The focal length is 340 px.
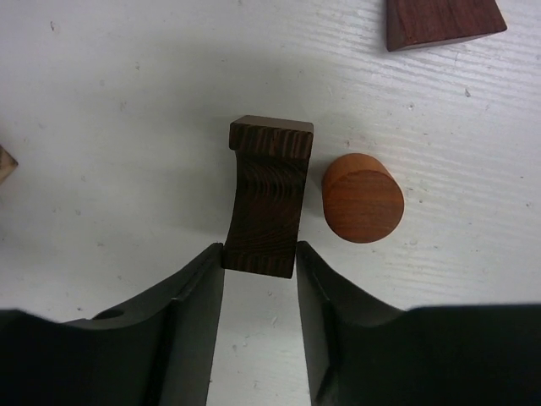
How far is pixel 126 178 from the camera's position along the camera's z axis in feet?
0.520

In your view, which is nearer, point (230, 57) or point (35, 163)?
point (230, 57)

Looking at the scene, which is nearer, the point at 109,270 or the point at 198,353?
the point at 198,353

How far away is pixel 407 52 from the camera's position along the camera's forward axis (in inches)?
4.98

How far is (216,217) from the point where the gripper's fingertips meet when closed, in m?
0.028

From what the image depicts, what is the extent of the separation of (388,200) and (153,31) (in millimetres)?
114

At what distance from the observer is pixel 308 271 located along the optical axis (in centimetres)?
10.7

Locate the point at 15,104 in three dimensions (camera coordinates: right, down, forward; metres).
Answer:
(-0.118, -0.046, 0.151)

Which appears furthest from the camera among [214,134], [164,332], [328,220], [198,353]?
[214,134]

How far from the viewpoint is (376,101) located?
0.134 meters

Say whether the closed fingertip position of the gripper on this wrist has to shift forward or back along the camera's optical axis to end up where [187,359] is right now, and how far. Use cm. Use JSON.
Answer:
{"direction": "back", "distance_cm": 6.7}

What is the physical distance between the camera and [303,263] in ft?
0.381

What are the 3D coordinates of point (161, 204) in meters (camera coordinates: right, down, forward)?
(-0.053, -0.001, 0.161)

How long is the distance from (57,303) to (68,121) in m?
0.108

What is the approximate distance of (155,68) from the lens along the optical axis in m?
0.139

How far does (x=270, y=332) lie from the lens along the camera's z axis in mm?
181

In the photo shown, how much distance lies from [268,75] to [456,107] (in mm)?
76

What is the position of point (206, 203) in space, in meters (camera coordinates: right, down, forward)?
(-0.031, -0.001, 0.158)

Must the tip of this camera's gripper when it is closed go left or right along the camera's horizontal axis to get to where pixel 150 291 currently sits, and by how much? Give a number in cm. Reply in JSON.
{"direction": "left", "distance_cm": 2.8}

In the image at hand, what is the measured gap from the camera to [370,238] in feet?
0.410

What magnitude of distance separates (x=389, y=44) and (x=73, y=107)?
5.36 inches

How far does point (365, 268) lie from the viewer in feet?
0.528

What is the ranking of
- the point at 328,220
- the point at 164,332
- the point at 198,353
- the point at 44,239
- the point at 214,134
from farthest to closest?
the point at 44,239, the point at 214,134, the point at 328,220, the point at 198,353, the point at 164,332

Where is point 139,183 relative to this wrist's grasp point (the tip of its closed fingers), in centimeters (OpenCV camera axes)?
(-5.8, -3.0, 0.9)

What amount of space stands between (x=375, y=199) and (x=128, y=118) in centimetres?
11.1

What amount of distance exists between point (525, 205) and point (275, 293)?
12.0 centimetres

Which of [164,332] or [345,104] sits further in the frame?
[345,104]
